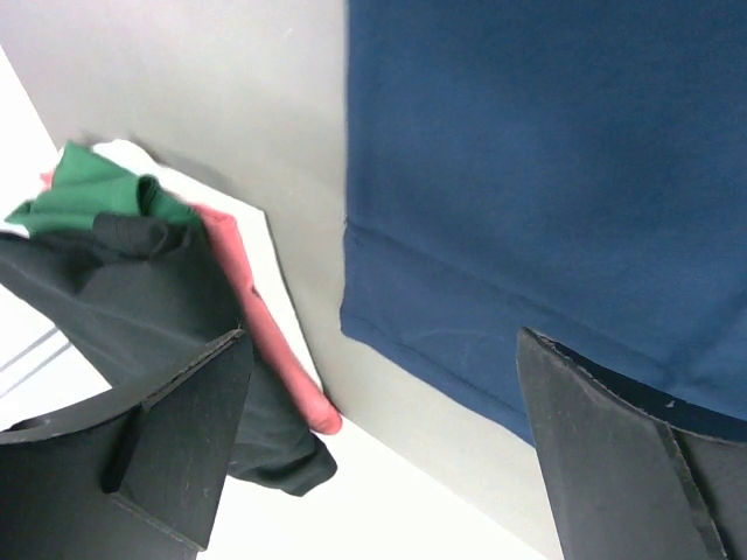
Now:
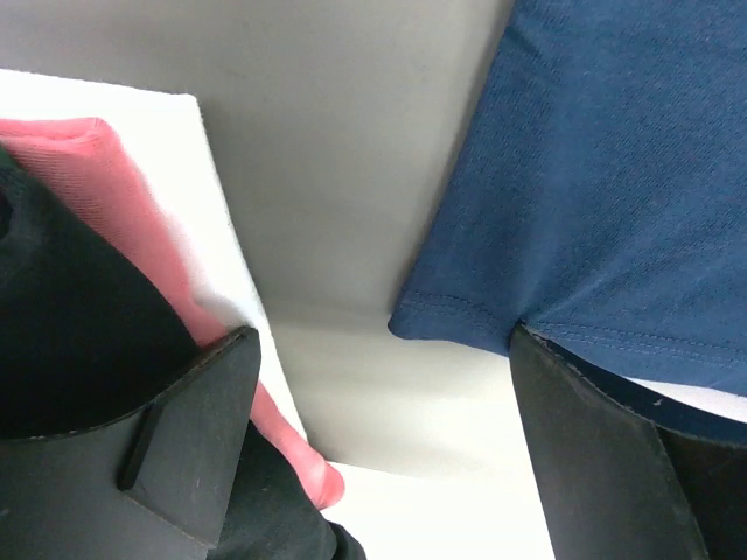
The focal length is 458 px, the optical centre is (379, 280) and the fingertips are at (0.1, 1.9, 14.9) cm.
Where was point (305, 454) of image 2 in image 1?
[311, 390]
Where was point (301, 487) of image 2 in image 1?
[302, 406]
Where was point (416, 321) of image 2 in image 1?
[350, 328]
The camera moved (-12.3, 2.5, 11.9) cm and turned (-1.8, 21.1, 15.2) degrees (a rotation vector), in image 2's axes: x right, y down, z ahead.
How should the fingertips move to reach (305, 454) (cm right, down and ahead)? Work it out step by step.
Same point in image 1: (311, 390)
Lens distortion: small
With the camera's turn undone = (311, 390) rotated by (1.8, -21.1, -15.2) degrees = (158, 427)
Disparity in x = 158 - 305 = -147 px
Pixels from centre = 158 - 379 = -221 px
Depth = (focal length · move right - pixels from centre · move ahead) / disparity = (458 · (-12.3) - (-221) · 11.9) / (-147) = (-5633.4 - (-2629.9)) / (-147) = -3003.5 / (-147) = 20.4 cm
Right of the camera = (x - centre x) · depth / focal length = (305 - 379) · 20.4 / 458 = -3.3 cm
Down from the camera = (y - centre y) · depth / focal length = (454 - 280) · 20.4 / 458 = 7.8 cm
From the fingertips = (right, down, depth) - fingertips = (-3.3, 7.8, 20.4) - (0.1, 1.9, 14.9) = (-3.4, 5.9, 5.5) cm
Would the fingertips close on that exact spot? no
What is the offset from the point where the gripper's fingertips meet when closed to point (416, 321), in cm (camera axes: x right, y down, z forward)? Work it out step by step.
Same point in image 1: (350, 328)
Lens distortion: small
With the camera's turn undone = (350, 328) rotated by (1.8, -21.1, -15.2) degrees = (184, 347)
Disparity in x = 184 - 416 = -232 px
Pixels from centre = 184 - 379 = -195 px
Depth = (focal length · move right - pixels from centre · move ahead) / disparity = (458 · (-12.3) - (-195) · 11.9) / (-232) = (-5633.4 - (-2320.5)) / (-232) = -3312.9 / (-232) = 14.3 cm
Right of the camera = (x - centre x) · depth / focal length = (416 - 379) · 14.3 / 458 = 1.2 cm
Down from the camera = (y - centre y) · depth / focal length = (321 - 280) · 14.3 / 458 = 1.3 cm
From the fingertips = (right, down, depth) - fingertips = (1.2, 1.3, 14.3) - (0.1, 1.9, 14.9) = (1.1, -0.6, -0.6) cm
Would the fingertips close on that exact spot? yes
